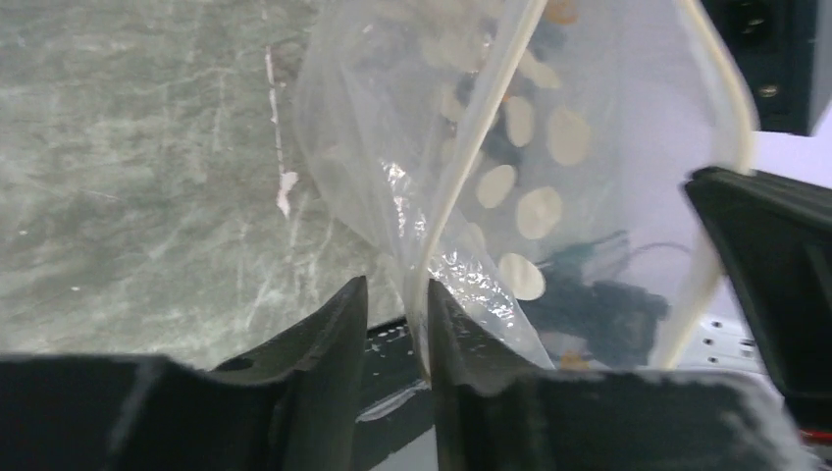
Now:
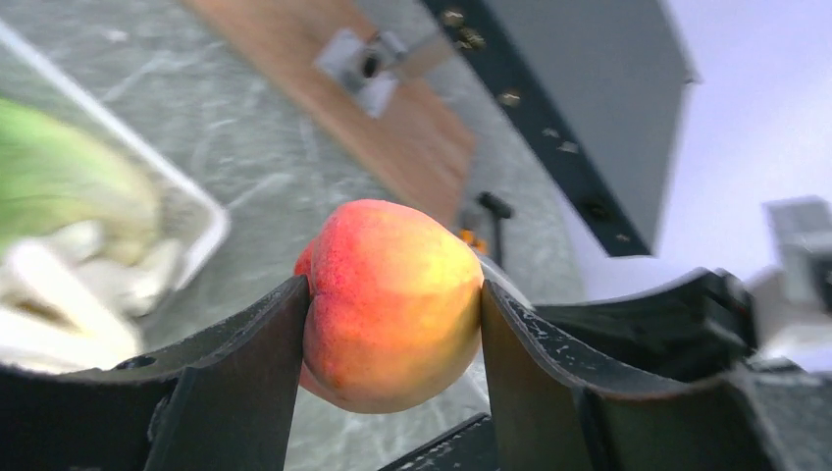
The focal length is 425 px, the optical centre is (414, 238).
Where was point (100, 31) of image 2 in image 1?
out of view
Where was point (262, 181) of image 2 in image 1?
out of view
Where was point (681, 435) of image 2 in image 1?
on the gripper
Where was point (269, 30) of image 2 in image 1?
out of view
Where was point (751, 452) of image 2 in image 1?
on the gripper
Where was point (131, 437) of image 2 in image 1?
on the gripper
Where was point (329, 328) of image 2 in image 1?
moved
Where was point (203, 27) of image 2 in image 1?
out of view
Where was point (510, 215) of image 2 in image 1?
[558, 44]
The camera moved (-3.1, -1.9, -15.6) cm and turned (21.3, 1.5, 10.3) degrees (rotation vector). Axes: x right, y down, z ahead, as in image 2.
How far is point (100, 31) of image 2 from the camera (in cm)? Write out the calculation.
Same point in image 1: out of view, so can't triangulate
Depth by eye ≈ 36.0 cm
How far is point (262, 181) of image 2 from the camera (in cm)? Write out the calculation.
Same point in image 1: out of view, so can't triangulate
Depth by eye ≈ 42.5 cm
